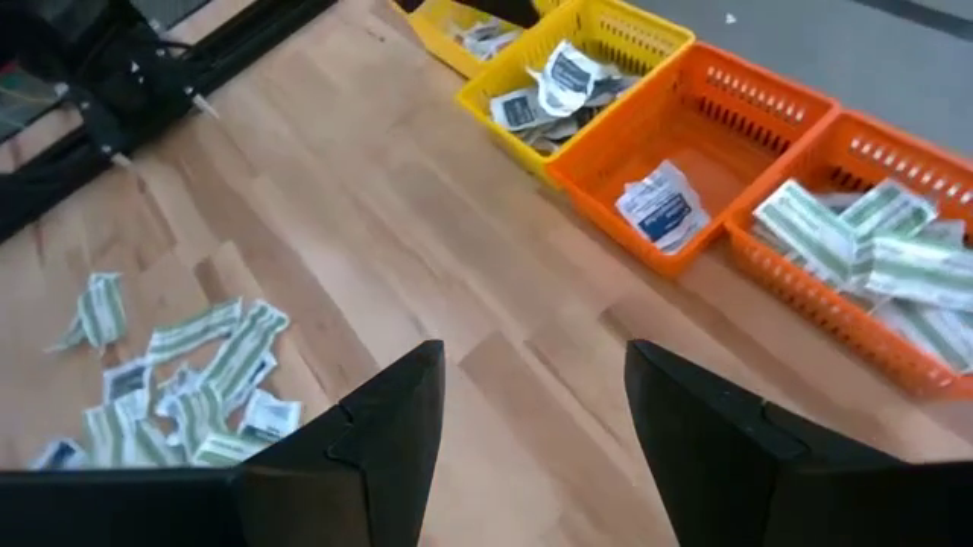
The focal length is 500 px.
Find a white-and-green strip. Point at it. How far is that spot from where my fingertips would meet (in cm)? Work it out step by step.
Where the fingertips would meet: at (542, 358), depth ≈ 10.9 cm
White-and-green strip: at (177, 339), depth ≈ 41.6 cm
Ahead = object depth − fingertip depth = 41.6 − 10.9 = 30.7 cm
Right of the fingertips ≈ -28.1 cm
Down from the fingertips ≈ 3.7 cm
Distance = √(ahead² + right² + down²) = √(30.7² + (-28.1)² + 3.7²) = 41.8 cm
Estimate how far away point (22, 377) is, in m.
0.44
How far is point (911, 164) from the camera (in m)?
0.29
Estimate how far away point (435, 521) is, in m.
0.30
